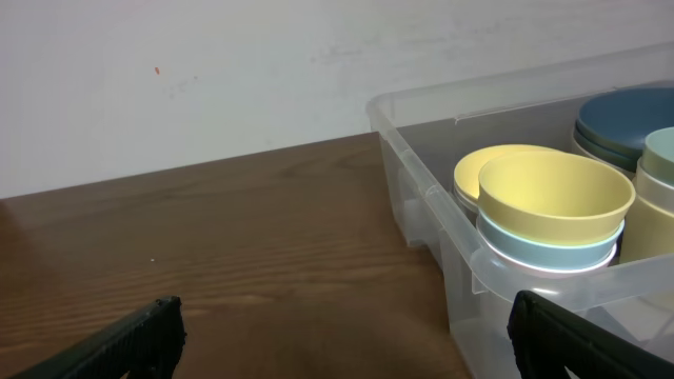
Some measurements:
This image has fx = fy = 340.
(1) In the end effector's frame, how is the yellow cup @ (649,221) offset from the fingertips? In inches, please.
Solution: Right: 8.1 in, then down: 1.8 in, then forward: 4.8 in.
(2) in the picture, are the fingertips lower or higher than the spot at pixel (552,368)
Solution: Higher.
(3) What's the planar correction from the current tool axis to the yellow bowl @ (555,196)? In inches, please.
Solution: Right: 5.3 in, then down: 0.9 in.
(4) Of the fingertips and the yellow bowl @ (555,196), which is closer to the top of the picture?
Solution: The yellow bowl @ (555,196).
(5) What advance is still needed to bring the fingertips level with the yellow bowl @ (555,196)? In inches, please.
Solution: 4.6 in.
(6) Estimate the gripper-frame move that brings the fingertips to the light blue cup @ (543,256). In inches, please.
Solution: Right: 4.3 in, then down: 1.5 in, then forward: 3.0 in.
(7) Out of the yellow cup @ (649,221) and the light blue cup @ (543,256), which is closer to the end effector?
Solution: The light blue cup.
